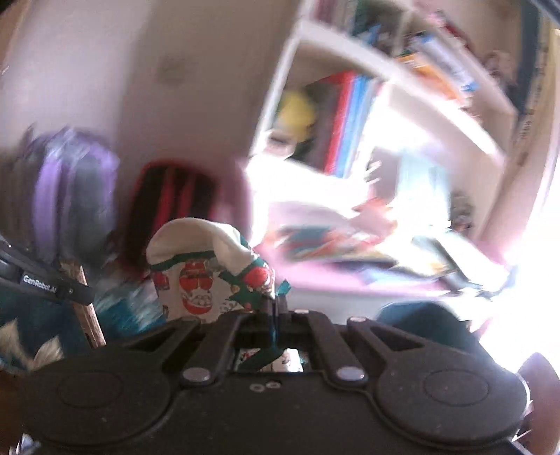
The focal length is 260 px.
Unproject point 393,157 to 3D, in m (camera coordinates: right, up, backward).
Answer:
(0.413, 0.285, -0.819)

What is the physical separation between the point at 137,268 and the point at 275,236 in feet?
1.80

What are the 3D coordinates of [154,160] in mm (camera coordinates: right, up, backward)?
(-386, 246, -738)

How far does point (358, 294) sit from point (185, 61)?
79.7cm

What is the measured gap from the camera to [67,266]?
185 mm

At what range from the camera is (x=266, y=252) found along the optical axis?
0.37m

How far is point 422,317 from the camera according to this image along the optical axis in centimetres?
39.6

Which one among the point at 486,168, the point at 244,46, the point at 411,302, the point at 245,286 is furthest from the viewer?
the point at 486,168

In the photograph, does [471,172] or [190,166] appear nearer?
[190,166]

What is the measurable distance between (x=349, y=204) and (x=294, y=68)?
17.65 inches

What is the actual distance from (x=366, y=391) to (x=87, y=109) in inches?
38.20

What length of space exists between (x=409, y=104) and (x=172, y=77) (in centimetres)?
84.5

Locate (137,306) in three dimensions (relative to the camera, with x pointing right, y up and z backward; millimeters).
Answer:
(-387, -191, -639)

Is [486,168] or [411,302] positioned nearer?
[411,302]

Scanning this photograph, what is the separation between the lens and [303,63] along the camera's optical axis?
0.66 metres

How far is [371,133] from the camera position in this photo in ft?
2.08

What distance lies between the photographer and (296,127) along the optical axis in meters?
0.65

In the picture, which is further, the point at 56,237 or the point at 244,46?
the point at 244,46

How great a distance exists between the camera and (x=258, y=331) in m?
0.09

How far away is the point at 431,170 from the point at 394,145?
180 millimetres

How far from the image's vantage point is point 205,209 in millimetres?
776

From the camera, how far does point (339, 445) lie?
0.04 meters

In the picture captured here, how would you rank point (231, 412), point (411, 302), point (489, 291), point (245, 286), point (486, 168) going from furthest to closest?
point (486, 168)
point (489, 291)
point (411, 302)
point (245, 286)
point (231, 412)
